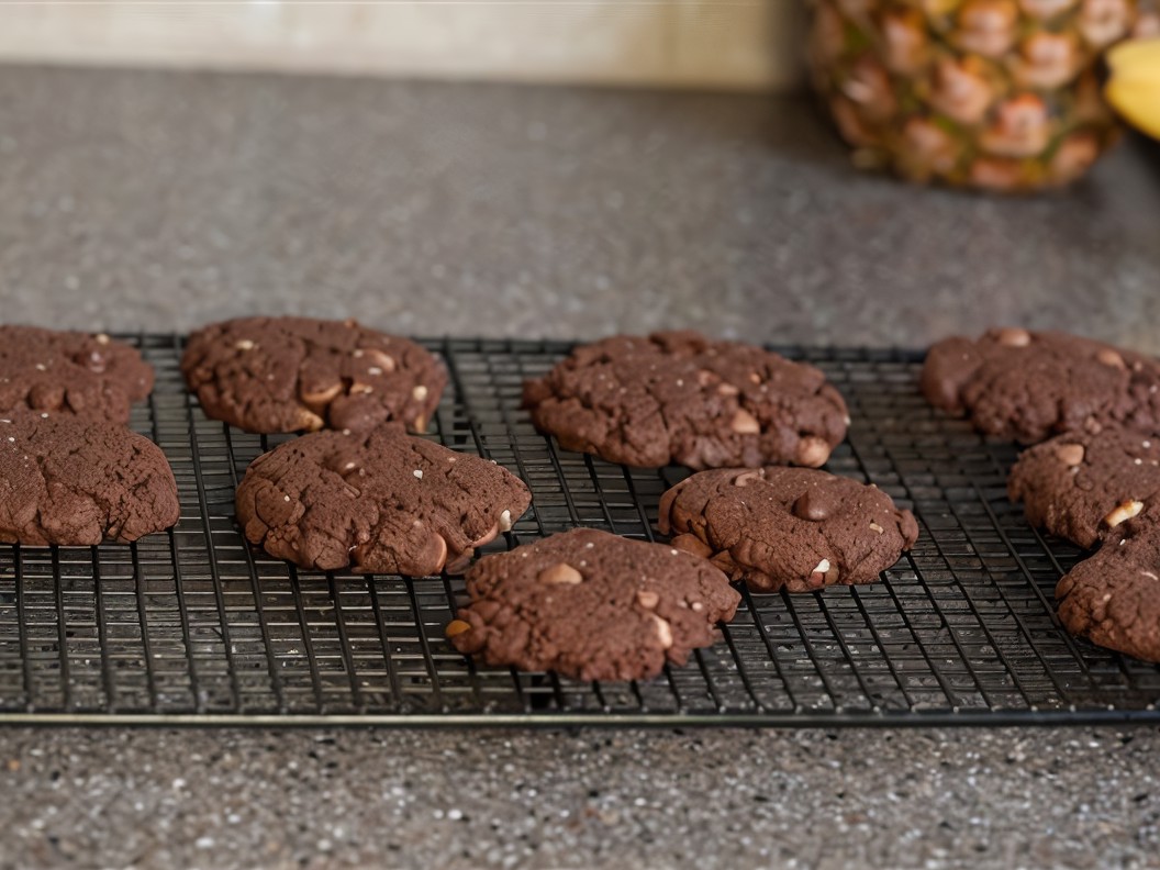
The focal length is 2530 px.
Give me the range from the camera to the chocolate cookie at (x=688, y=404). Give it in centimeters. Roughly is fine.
72
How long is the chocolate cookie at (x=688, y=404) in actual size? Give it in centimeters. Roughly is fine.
9
